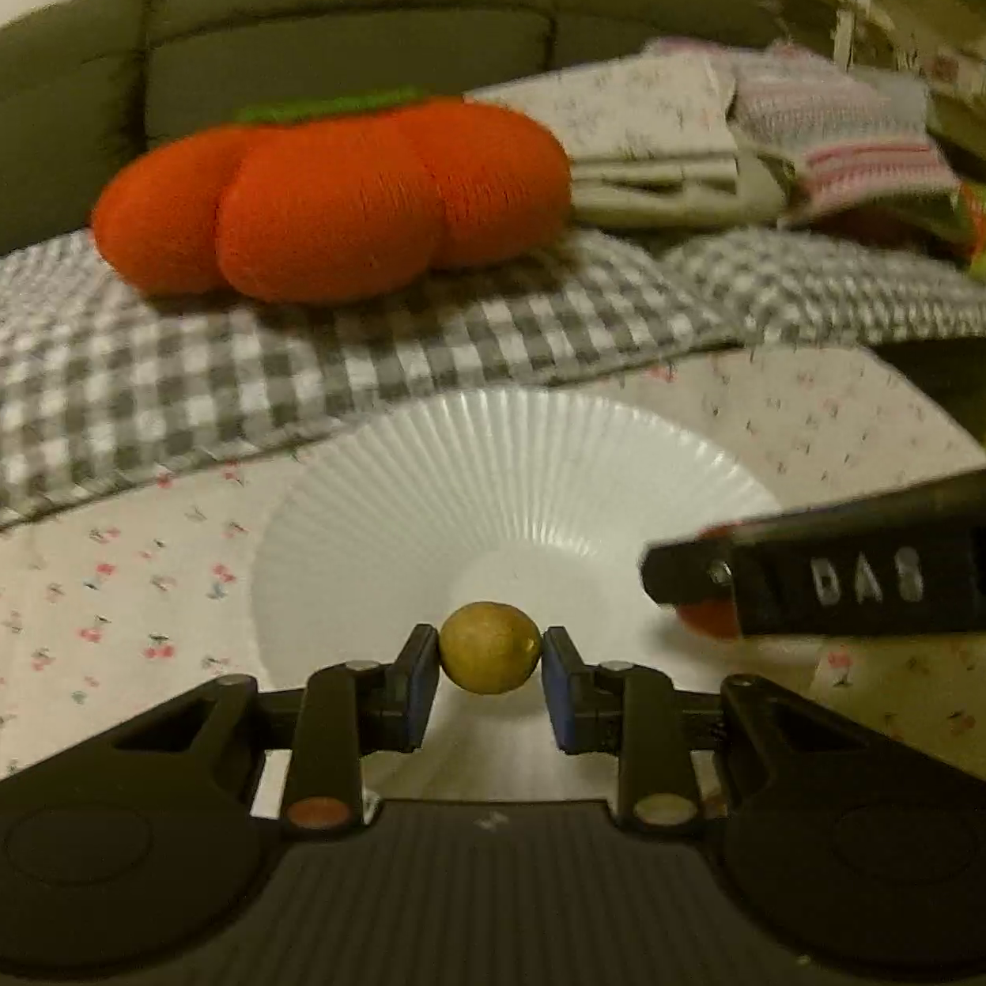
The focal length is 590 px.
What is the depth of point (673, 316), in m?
0.378
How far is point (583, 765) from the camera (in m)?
0.162
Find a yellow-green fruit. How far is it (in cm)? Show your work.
Pixel: (488, 645)
Edges: (489, 602), (489, 694)
Apparent size = 694 − 602 = 92 px
Actual size ≈ 2.4 cm
Depth = focal length × actual size / apparent size = 590 × 2.4 / 92 = 15.4 cm
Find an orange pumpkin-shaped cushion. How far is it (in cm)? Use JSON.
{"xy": [325, 209], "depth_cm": 27.2}
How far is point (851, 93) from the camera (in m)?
0.500
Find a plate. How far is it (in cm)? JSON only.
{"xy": [527, 499], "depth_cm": 26.9}
